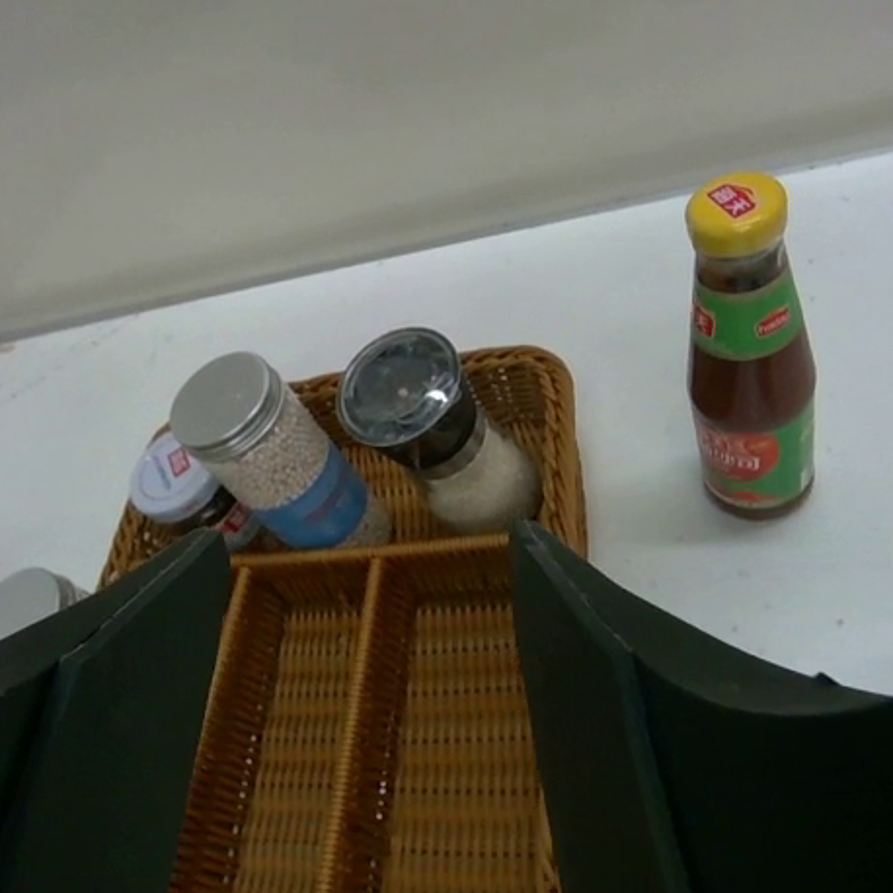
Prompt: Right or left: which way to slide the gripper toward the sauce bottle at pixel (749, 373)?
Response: right

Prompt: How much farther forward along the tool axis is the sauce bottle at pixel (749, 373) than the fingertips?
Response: 5 in

